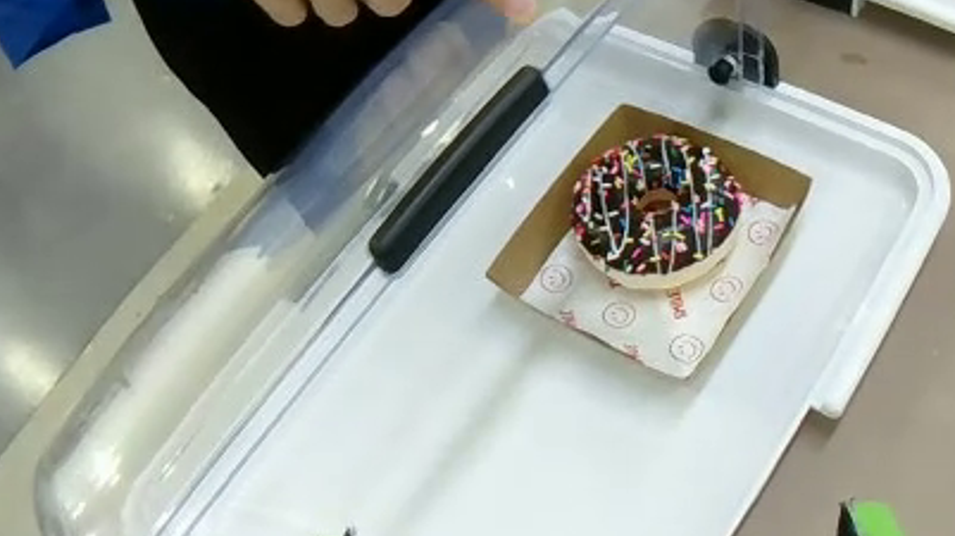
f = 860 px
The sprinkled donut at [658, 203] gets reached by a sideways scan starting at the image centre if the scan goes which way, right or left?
right
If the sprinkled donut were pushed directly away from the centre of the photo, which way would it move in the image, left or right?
right
